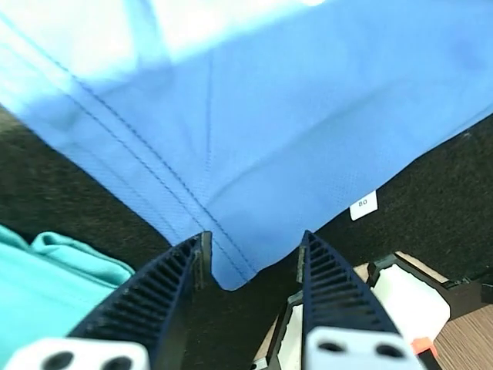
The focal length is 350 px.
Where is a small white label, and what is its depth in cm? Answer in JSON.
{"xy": [367, 204], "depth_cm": 17.5}
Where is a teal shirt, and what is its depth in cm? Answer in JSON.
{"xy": [55, 277], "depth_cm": 15.9}
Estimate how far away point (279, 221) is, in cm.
16.9
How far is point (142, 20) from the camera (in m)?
0.116
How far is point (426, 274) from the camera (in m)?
0.206
